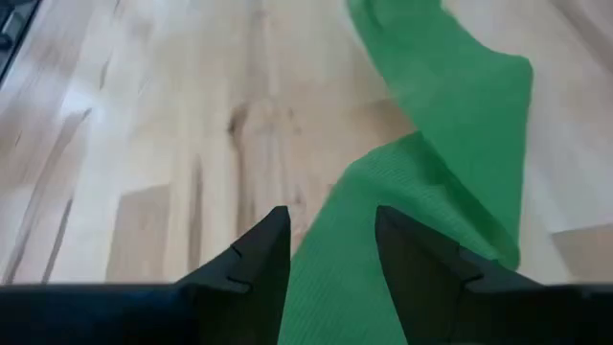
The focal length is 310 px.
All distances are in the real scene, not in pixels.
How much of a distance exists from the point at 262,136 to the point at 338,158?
0.200 feet

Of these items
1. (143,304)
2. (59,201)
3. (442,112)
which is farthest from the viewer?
(59,201)

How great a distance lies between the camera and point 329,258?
0.565 ft

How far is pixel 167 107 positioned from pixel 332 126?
0.15 meters

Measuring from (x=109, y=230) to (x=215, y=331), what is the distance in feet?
0.74

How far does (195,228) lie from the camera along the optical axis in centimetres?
20.8

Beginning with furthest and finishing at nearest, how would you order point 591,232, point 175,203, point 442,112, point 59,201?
point 59,201
point 175,203
point 442,112
point 591,232

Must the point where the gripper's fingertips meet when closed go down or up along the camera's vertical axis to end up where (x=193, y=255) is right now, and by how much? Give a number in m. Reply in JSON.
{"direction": "down", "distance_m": 0.036}

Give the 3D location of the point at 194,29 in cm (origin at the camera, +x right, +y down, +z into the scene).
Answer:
(-11.3, -14.6, 31.8)

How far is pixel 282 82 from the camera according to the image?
0.828 feet

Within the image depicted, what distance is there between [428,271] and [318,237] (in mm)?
112

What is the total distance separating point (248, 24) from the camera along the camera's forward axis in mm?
300

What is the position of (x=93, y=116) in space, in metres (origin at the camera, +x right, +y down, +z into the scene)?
(-0.200, -0.051, 0.292)

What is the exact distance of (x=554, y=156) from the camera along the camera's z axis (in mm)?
173

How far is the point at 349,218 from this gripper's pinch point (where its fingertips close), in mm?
73

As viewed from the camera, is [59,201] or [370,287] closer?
[370,287]

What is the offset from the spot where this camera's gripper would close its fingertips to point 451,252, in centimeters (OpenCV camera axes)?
(2.3, 0.0, -3.7)

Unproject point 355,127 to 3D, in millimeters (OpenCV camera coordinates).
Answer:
(35, -30, 215)

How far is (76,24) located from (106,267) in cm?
34.1

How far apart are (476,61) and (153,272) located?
0.25 m

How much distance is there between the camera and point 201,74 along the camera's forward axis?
282 millimetres

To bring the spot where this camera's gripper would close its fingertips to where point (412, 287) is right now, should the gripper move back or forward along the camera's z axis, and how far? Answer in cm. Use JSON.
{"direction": "back", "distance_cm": 3.0}

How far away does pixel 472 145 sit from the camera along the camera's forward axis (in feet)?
0.59

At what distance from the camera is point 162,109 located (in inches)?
10.72

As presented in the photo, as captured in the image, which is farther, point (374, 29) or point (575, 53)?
point (374, 29)

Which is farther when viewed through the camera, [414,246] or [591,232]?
[591,232]

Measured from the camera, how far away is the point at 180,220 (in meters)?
0.21
